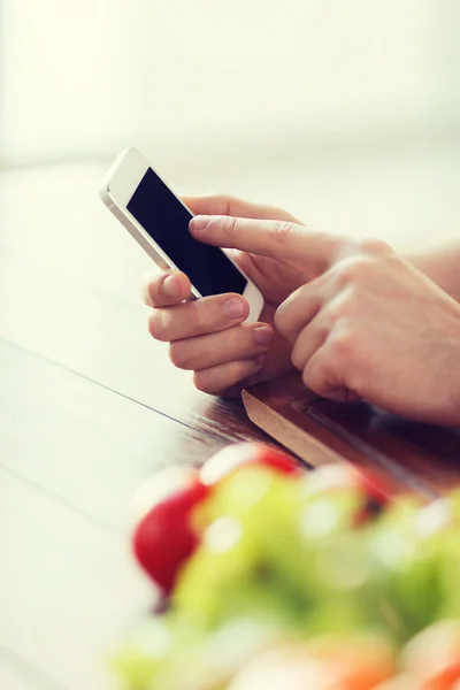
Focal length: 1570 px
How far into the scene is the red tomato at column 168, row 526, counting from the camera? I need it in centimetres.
Approximately 70.0 centimetres

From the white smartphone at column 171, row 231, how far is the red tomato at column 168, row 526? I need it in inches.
Approximately 9.6 inches

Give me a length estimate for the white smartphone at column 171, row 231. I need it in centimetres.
Approximately 11.9 centimetres

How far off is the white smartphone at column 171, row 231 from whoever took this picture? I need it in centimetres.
Approximately 89.7 centimetres

